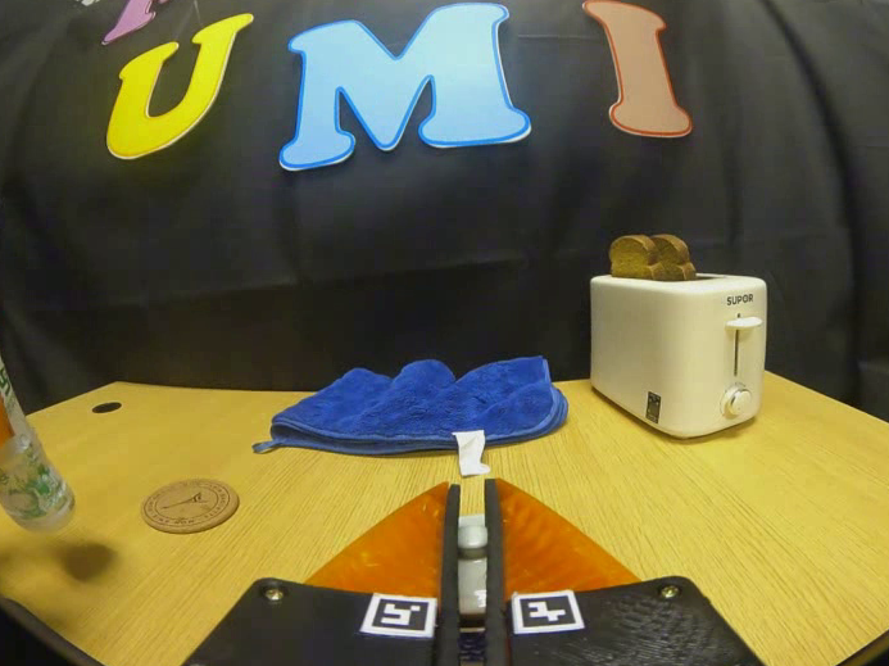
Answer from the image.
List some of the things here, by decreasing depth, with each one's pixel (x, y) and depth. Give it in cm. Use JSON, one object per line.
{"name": "blue letter M", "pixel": [454, 50], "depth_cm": 53.7}
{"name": "blue towel", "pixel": [418, 408], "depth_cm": 39.0}
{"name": "white toaster", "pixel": [685, 358], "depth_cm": 32.7}
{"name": "round wooden coaster", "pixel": [195, 504], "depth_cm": 24.7}

